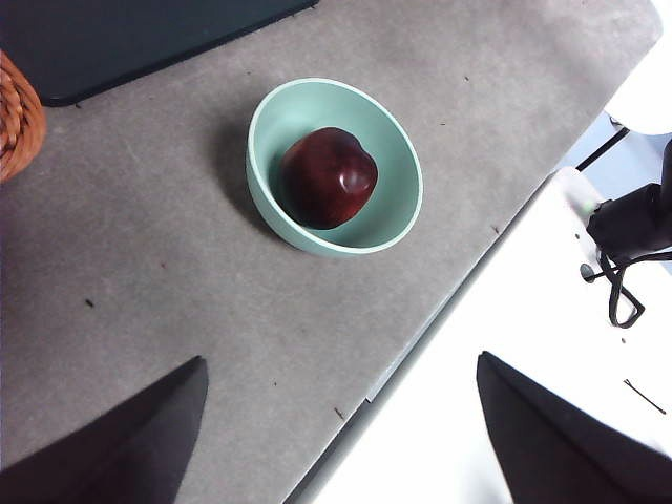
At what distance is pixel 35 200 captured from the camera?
26.1 centimetres

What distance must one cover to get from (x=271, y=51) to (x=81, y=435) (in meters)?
0.345

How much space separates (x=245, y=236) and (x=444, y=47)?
0.992 feet

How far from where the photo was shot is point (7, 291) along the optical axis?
24.3 cm

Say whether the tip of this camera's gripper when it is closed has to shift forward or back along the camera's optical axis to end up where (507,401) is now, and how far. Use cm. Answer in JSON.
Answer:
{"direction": "back", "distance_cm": 2.2}

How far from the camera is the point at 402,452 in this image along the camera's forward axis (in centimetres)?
31.3

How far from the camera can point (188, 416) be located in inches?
4.27

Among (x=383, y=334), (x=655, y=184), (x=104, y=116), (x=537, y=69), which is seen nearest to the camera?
(x=104, y=116)

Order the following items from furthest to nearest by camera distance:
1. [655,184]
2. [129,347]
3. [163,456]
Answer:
[655,184], [129,347], [163,456]

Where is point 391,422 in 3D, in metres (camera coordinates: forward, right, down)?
(0.316, 0.031, 0.113)

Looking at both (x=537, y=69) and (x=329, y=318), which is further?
(x=537, y=69)

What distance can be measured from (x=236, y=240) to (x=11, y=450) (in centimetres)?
15.8

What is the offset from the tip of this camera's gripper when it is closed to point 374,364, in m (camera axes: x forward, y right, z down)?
(0.202, 0.020, 0.047)

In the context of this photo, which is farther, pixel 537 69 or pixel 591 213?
pixel 537 69

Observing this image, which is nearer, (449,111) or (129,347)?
(129,347)

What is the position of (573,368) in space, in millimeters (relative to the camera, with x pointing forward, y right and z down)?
(411, 197, 99)

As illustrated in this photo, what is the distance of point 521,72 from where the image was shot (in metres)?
0.525

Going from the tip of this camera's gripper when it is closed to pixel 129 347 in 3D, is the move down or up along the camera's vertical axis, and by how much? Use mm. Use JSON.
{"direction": "down", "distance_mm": 22}

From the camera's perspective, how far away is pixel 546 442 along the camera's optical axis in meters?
0.087

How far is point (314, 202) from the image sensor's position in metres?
0.296

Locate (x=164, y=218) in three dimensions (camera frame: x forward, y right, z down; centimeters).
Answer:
(29.1, -10.9, -2.0)

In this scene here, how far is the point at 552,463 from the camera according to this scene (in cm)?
8.5

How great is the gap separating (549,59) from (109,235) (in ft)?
1.706

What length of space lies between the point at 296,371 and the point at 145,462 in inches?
8.29

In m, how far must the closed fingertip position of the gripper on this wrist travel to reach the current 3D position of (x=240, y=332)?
0.180

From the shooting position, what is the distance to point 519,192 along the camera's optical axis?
45.6 centimetres

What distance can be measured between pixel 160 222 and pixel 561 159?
0.412 meters
